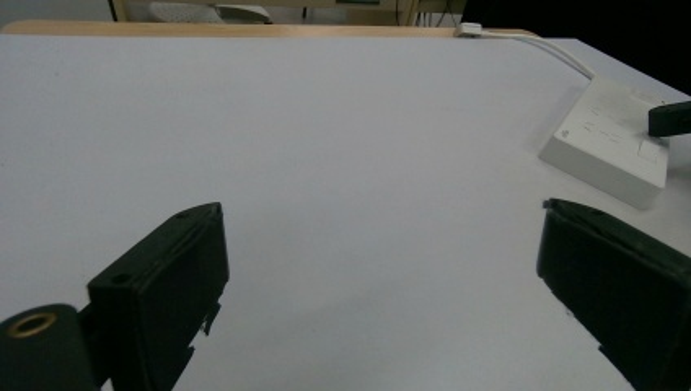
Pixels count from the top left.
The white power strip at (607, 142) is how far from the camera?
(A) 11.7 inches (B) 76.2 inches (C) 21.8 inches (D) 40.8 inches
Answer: (A)
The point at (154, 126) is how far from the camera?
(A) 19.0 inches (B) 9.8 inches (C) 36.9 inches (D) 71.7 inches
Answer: (B)
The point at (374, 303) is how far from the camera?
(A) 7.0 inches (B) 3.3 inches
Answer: (A)
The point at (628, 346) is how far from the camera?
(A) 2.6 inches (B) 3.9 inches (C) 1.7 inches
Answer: (A)
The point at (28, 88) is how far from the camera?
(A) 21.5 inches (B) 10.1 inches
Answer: (B)
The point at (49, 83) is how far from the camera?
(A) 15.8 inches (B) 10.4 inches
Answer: (B)
